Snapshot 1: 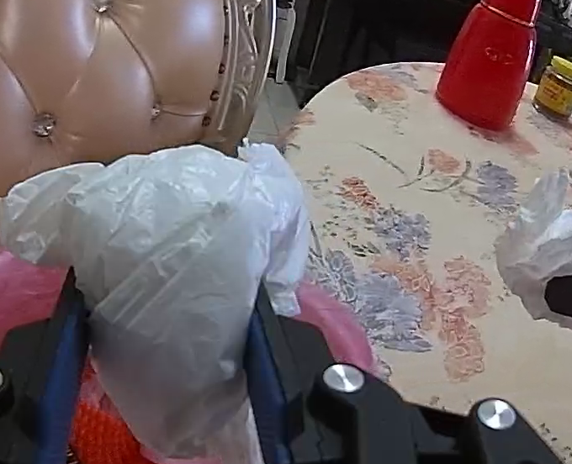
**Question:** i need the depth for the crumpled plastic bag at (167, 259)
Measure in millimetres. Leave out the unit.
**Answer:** 102

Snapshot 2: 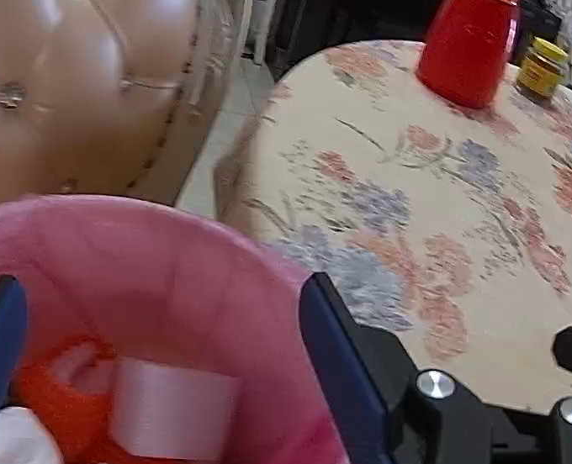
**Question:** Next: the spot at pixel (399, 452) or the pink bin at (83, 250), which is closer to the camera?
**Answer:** spot at pixel (399, 452)

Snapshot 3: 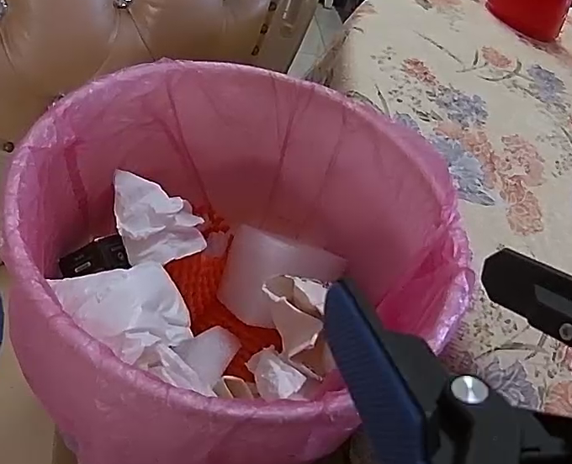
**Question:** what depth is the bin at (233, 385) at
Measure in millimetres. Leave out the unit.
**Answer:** 325

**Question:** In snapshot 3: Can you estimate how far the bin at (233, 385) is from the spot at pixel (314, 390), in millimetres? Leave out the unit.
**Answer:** 56

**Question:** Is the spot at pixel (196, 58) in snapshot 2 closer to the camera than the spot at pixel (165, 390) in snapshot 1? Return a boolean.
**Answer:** false

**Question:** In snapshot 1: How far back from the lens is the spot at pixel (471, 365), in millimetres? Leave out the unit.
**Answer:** 360

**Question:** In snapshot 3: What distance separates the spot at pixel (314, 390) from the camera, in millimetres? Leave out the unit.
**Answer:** 301

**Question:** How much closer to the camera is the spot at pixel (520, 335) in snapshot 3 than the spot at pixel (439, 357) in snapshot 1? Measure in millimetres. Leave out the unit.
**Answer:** 67

